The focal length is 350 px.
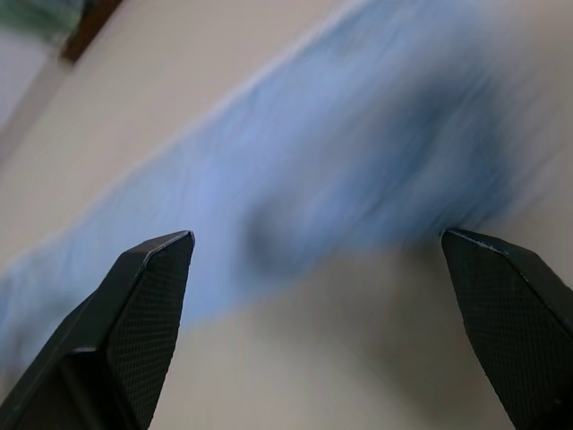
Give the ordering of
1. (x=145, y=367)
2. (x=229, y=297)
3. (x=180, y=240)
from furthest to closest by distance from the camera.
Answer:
(x=229, y=297)
(x=180, y=240)
(x=145, y=367)

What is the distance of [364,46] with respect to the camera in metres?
0.128

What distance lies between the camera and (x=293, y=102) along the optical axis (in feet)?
0.484

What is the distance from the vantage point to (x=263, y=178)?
14.6 centimetres

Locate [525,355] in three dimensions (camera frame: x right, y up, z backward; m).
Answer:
(0.046, -0.027, -0.066)

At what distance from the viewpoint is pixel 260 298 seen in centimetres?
12.7

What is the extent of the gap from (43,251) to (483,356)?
35.5cm

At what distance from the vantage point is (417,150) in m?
0.102

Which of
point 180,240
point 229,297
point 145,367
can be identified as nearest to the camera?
point 145,367

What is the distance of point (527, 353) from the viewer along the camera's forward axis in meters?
0.065

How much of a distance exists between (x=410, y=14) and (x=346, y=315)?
0.332 ft

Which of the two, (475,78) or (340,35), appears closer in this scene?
(475,78)

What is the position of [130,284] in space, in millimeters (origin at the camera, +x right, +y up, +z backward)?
(-28, -13, -65)

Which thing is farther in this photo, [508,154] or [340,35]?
[340,35]

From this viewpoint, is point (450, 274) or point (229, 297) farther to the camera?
point (229, 297)

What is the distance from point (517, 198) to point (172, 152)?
17.2 cm

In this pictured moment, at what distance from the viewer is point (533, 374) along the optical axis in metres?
0.064

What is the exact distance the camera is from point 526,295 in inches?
2.58

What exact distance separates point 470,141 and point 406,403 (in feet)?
0.231

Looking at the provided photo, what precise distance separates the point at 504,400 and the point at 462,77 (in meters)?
0.082

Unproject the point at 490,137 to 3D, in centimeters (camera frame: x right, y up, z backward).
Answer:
(5.5, 2.0, -9.2)

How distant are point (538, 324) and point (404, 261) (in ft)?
0.129

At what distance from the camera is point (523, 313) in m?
0.066
